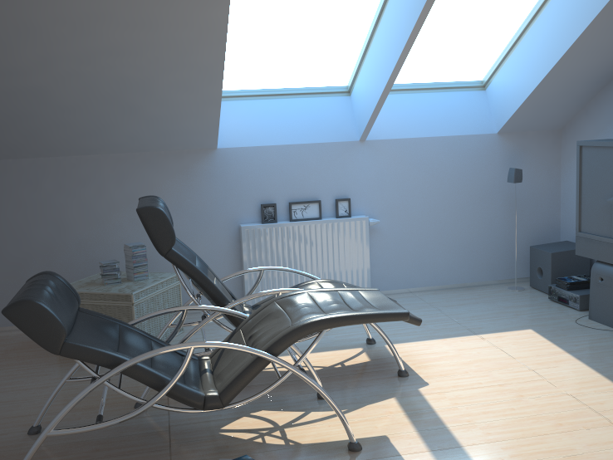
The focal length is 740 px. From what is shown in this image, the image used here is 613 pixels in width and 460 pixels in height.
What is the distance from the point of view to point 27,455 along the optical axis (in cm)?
351

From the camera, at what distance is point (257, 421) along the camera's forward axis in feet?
14.0

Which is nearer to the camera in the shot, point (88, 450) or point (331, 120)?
point (88, 450)

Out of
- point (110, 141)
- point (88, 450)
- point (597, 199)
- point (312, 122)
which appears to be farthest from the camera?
point (312, 122)

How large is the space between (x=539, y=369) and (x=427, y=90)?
3.31 meters

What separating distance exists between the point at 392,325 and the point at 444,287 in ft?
4.52

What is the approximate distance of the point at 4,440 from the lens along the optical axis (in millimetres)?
4185

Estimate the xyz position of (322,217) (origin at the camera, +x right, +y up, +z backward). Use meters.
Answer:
(0.15, 0.11, -6.94)

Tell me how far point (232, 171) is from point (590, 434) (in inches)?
154

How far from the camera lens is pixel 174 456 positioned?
3.88 metres

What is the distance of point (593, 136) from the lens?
677cm

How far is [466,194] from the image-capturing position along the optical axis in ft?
23.6

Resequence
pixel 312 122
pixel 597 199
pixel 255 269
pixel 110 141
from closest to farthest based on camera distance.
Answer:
pixel 255 269 < pixel 597 199 < pixel 110 141 < pixel 312 122

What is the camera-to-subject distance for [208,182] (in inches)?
263

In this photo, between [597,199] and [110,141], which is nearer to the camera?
[597,199]

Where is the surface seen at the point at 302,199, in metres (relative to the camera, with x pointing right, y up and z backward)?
(-0.03, 0.28, -6.88)

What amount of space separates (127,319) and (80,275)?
4.17 feet

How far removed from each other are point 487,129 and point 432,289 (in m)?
1.64

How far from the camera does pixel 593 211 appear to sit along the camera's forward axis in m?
5.94

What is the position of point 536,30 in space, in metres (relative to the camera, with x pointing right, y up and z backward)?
(1.96, 1.70, -6.29)

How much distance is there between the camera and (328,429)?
4.11m

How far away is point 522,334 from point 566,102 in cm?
233

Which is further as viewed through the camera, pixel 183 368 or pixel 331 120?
pixel 331 120
